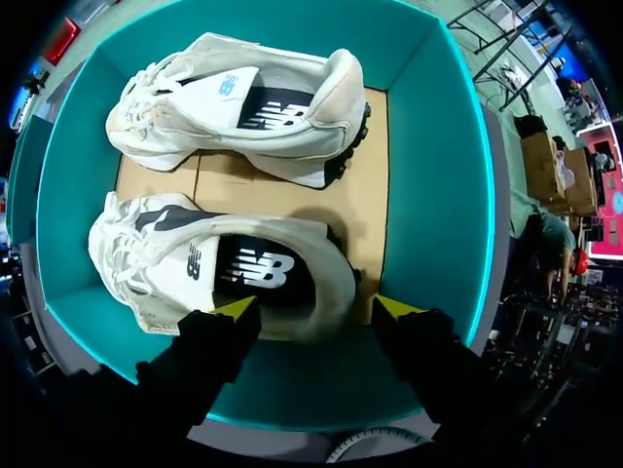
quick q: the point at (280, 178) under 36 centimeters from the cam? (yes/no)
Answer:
yes
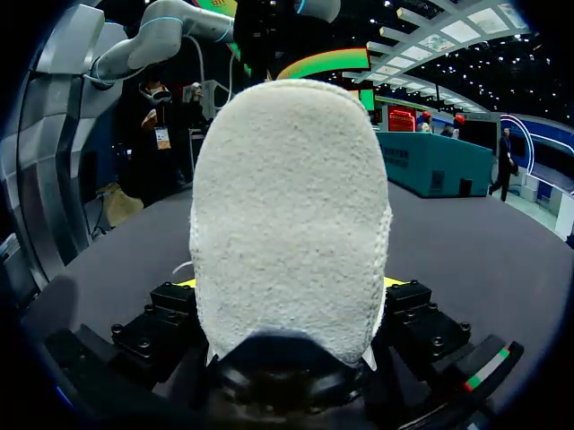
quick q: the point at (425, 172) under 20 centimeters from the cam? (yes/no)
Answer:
no
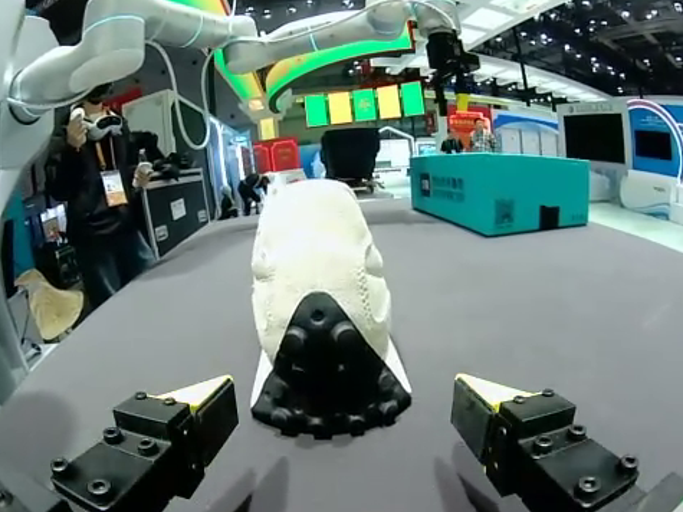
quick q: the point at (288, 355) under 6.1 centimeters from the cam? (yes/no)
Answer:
no
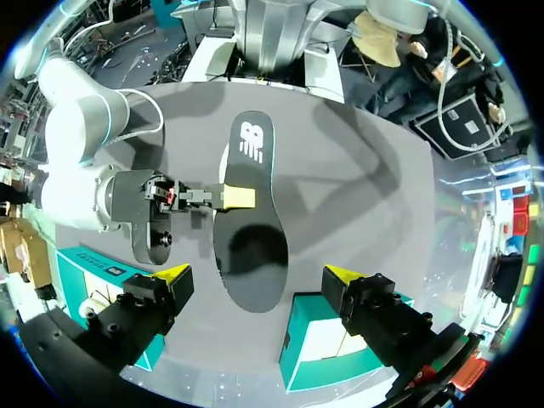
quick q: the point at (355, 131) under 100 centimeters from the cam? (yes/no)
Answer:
yes
